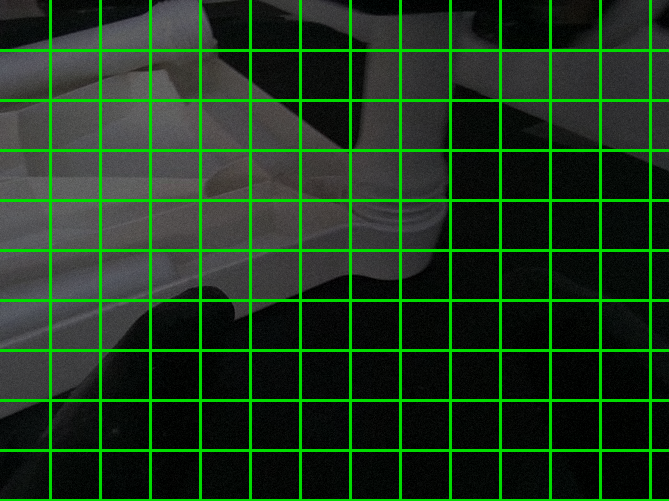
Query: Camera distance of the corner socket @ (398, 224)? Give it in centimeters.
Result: 20.3 centimeters
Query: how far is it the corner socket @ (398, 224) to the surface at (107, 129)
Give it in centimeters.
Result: 25.7 centimeters
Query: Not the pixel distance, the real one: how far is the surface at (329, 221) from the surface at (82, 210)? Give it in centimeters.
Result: 12.9 centimeters
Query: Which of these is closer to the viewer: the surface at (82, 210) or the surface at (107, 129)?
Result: the surface at (82, 210)
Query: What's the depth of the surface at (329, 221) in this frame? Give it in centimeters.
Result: 21.1 centimeters
